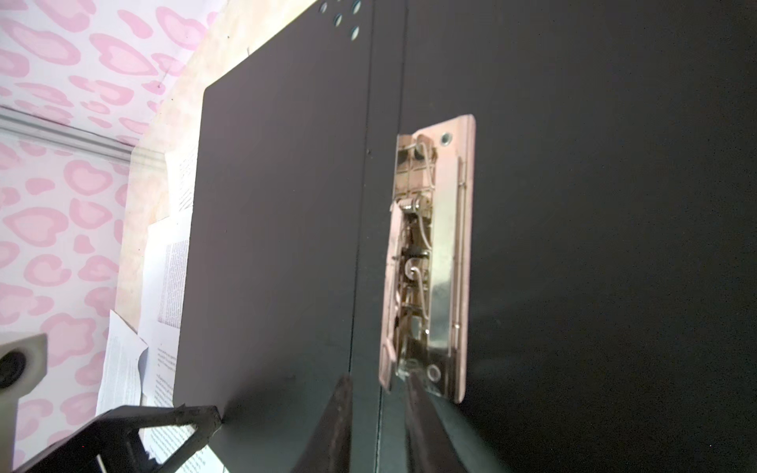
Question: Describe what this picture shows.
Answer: A black file folder with a shiny metal clip mechanism lies open near some printed papers and a pink patterned surface, with parts of a gripper at the edge of the view.

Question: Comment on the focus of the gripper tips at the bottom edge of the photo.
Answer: The gripper tips at the bottom edge are blurry.

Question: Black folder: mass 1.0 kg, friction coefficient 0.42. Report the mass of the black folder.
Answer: The black folder has a mass of 1.0 kg.

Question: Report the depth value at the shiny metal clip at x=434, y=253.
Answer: roughly 103 mm

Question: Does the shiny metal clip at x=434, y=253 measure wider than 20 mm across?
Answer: yes

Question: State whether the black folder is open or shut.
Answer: The black folder is open.

